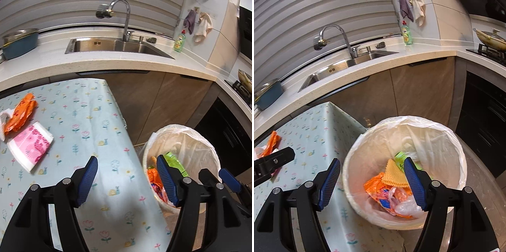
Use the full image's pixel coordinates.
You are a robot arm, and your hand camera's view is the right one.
distance from camera to the orange wrapper at pixel (375,186) (cm): 27.4
which farther the white bin at pixel (355,196) or the spot at pixel (305,88): spot at pixel (305,88)
the spot at pixel (368,44) camera depth (cm): 84.3
